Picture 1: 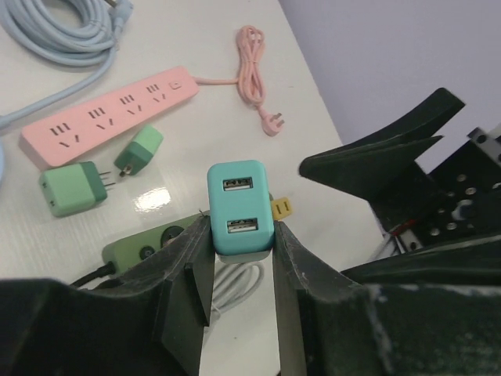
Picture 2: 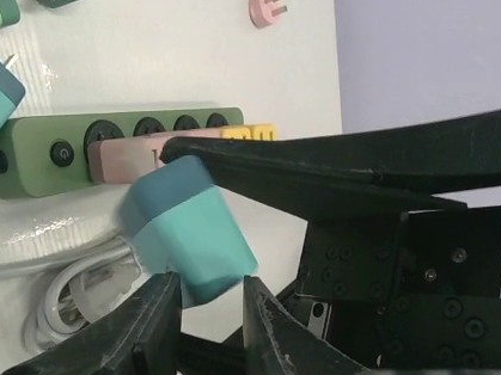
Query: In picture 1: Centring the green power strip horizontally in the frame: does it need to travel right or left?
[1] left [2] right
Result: [2]
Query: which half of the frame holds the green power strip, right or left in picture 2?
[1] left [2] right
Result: [1]
